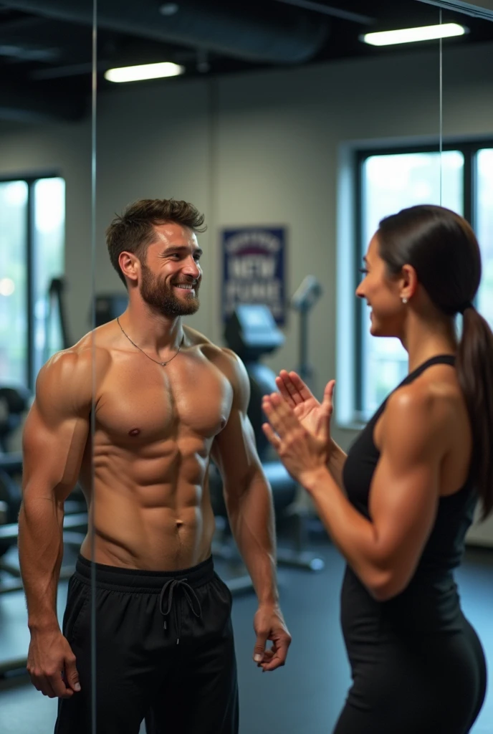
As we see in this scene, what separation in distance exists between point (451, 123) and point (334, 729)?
1910 mm

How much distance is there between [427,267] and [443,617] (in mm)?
567

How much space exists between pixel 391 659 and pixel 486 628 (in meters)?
2.11

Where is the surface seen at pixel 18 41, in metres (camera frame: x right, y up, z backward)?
(-0.61, 0.88, -2.60)

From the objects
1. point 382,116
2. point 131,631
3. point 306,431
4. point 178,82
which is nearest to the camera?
point 306,431

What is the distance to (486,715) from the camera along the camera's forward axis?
3137 mm

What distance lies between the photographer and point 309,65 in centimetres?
432

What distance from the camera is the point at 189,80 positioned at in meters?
3.49

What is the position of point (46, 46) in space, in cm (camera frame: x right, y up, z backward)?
(-53, 85, -256)

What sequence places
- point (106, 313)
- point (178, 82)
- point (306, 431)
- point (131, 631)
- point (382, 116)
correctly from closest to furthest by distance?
1. point (306, 431)
2. point (131, 631)
3. point (106, 313)
4. point (178, 82)
5. point (382, 116)

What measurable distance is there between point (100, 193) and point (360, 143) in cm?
206

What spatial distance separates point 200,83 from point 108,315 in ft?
4.91

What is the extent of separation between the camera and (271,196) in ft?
14.5

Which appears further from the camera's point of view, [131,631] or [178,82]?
[178,82]

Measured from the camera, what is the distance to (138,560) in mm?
2006

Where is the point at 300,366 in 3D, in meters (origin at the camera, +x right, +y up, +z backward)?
(0.28, 0.00, -4.98)

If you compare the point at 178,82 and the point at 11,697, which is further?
the point at 178,82

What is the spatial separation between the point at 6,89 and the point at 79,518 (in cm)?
168

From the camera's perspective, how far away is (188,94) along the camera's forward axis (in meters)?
3.18

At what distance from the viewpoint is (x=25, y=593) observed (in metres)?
1.94

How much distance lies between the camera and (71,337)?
265cm

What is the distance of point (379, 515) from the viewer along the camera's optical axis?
1433 millimetres
